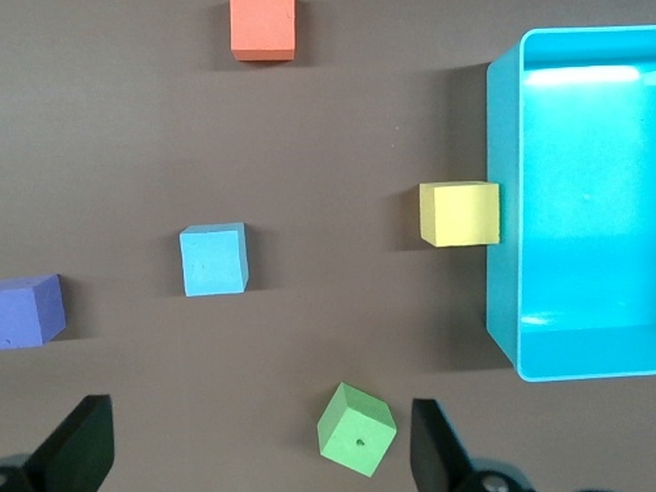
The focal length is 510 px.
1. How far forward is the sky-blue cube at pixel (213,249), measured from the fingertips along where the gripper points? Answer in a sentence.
In the pointing direction, the distance still to close between the jaws and the sky-blue cube at pixel (213,249) is 13.2 inches.
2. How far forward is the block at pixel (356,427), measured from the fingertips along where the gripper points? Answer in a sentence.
In the pointing direction, the distance still to close between the jaws and the block at pixel (356,427) is 13.3 inches.
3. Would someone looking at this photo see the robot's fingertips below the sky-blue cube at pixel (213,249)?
Yes.
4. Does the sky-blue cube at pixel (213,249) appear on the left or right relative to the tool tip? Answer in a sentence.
The side of the gripper that the sky-blue cube at pixel (213,249) is on is the left.
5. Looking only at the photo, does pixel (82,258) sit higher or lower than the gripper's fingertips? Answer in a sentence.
In the photo, pixel (82,258) appears higher than the gripper's fingertips.
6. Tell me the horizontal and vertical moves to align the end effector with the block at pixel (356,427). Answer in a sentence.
For a straight-on approach to the block at pixel (356,427), shift the end effector 2.8 inches right and 7.4 inches down.
